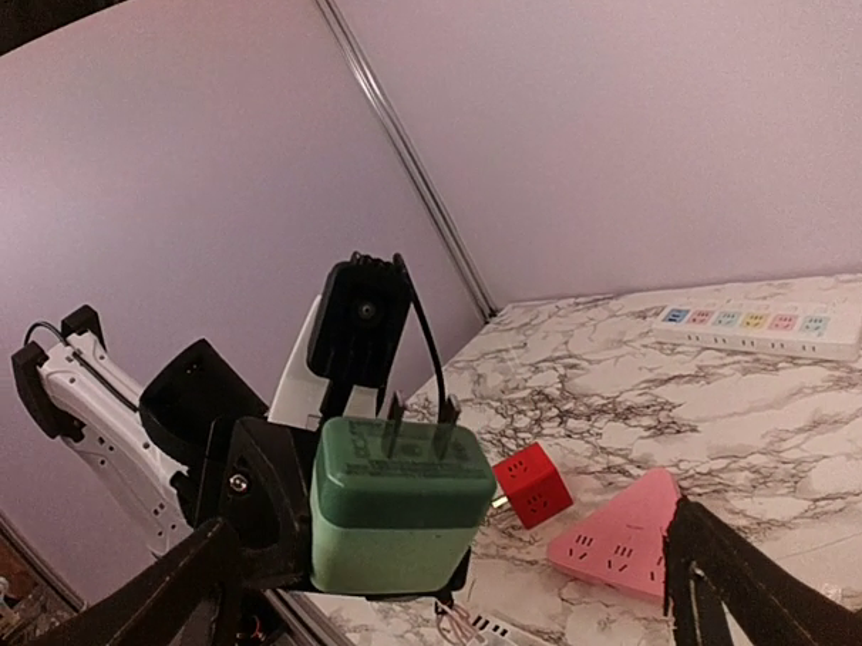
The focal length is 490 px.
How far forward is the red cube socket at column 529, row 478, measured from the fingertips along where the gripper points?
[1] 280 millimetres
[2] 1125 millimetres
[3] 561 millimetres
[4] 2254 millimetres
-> 1
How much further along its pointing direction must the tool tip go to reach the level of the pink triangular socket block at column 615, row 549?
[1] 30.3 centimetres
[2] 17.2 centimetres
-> 2
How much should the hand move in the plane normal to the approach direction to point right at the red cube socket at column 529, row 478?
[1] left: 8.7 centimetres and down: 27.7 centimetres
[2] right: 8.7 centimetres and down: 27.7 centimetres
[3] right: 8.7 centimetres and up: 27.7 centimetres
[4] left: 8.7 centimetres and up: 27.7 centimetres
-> 2
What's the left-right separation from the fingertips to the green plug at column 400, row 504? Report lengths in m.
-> Left: 0.011 metres.
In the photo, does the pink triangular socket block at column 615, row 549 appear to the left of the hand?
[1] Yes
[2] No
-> 2
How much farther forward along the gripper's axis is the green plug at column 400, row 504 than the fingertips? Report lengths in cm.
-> 1.1 centimetres.
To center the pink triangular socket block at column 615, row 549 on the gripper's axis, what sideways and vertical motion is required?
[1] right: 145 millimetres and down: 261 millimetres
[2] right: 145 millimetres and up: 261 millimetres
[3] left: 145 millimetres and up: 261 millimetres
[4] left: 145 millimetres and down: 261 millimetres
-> 1
